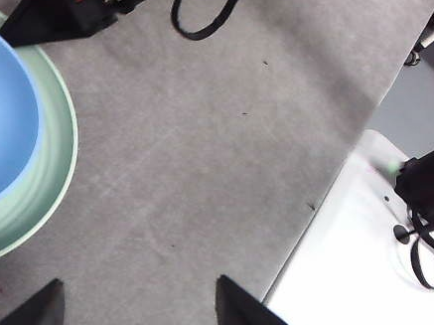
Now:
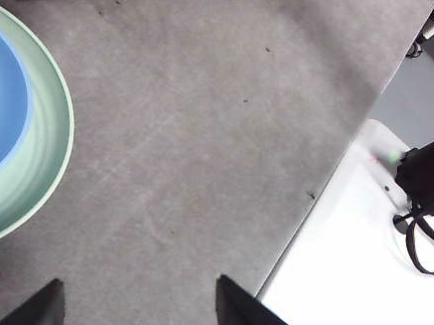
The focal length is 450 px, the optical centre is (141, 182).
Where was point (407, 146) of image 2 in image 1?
[406, 156]
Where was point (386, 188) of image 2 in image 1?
[386, 198]
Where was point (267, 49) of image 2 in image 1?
[265, 62]
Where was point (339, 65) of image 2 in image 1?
[336, 76]
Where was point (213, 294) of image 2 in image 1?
[214, 307]
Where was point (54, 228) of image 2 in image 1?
[55, 243]
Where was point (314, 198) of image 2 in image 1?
[314, 209]
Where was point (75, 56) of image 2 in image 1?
[76, 72]
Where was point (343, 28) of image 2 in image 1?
[339, 40]
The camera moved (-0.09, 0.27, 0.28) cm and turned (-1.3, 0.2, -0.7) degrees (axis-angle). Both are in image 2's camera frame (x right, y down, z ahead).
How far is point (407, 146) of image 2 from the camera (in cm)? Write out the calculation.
Same point in image 1: (406, 156)
Lens distortion: small
Without the rotation = (406, 156) rotated by (1.3, -0.2, 0.7) degrees = (405, 149)
Disparity in y = 149 - 146 = 3 px, too small to triangulate
Depth by eye ≈ 49.7 cm
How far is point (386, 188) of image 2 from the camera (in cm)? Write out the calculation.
Same point in image 1: (386, 198)
Lens distortion: small
Without the rotation = (386, 198) rotated by (1.3, -0.2, 0.7) degrees = (384, 191)
Disparity in y = 191 - 188 = 3 px, too small to triangulate
Depth by eye ≈ 45.5 cm
